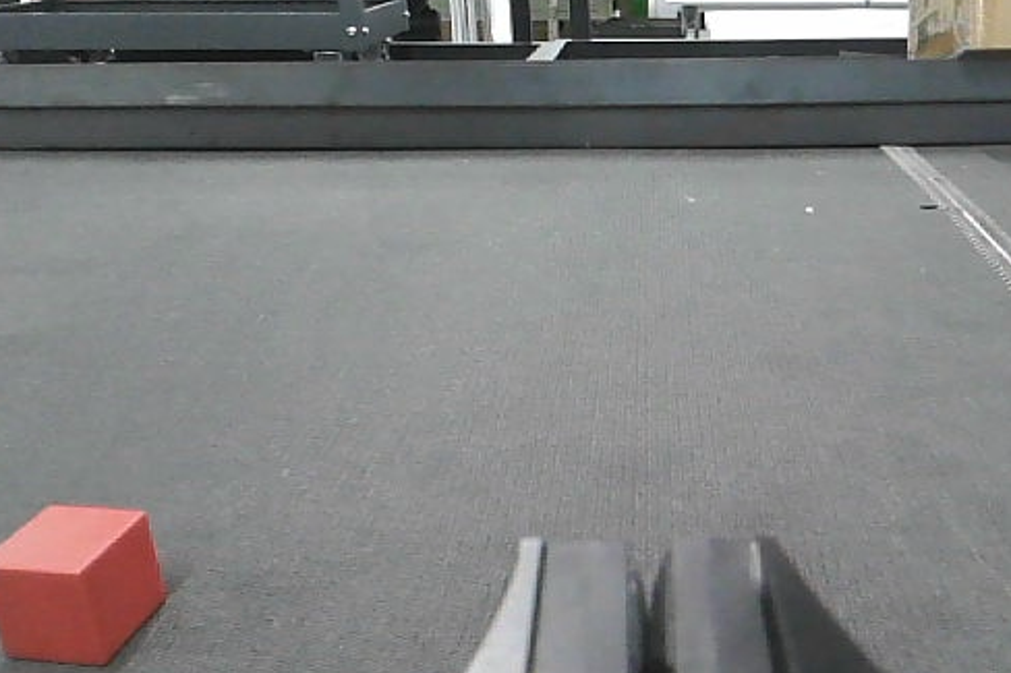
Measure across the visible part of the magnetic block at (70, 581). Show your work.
True size ~ 4.9 cm
Endpoints: (70, 506), (70, 661)
Apparent size = 661 - 506 = 155 px
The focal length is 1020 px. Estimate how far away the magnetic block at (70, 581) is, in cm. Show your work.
Depth = focal length * true size / apparent size = 1020 * 4.9 / 155 = 32.2 cm
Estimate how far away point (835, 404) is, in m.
0.472
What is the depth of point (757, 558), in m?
0.105
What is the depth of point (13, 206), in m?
0.795
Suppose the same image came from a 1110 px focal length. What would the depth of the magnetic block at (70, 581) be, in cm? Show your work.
Depth = focal length * true size / apparent size = 1110 * 4.9 / 155 = 35.1 cm
